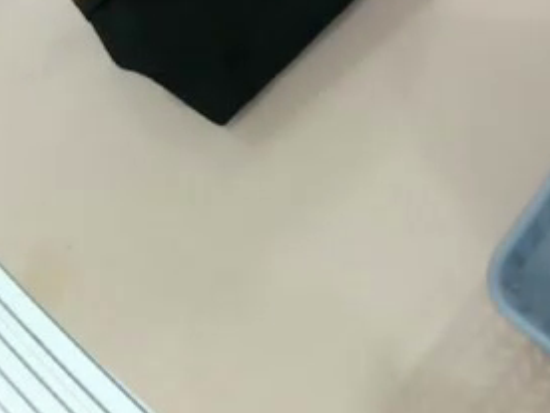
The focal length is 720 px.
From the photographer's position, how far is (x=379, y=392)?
1.528 feet

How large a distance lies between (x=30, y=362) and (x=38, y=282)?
0.673 ft

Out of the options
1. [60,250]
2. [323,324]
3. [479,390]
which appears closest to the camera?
[479,390]

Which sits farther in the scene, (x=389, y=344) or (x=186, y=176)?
(x=186, y=176)

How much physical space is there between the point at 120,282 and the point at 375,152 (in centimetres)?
21.3

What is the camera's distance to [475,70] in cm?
47.2

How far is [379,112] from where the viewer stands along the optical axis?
490 millimetres

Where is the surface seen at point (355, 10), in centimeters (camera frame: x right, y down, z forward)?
(5.7, -14.0, 50.5)

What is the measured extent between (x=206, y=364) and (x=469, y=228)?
0.677 feet

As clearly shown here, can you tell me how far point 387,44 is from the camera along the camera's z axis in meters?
0.495

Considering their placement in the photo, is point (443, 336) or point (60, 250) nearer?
point (443, 336)

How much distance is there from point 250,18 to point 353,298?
7.96 inches

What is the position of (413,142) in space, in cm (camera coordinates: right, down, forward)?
(9.2, -4.4, 48.0)

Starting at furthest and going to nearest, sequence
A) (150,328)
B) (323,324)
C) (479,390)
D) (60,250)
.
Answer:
(60,250) → (150,328) → (323,324) → (479,390)

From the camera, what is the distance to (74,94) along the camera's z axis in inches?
22.59

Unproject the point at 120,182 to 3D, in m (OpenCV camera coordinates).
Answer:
(-0.118, -0.019, 0.549)

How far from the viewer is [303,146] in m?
0.505

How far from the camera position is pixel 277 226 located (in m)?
0.503

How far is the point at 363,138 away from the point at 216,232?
0.406ft

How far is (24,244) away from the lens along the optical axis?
572mm

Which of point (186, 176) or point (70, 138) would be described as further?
point (70, 138)

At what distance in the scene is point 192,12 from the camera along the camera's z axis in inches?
19.71
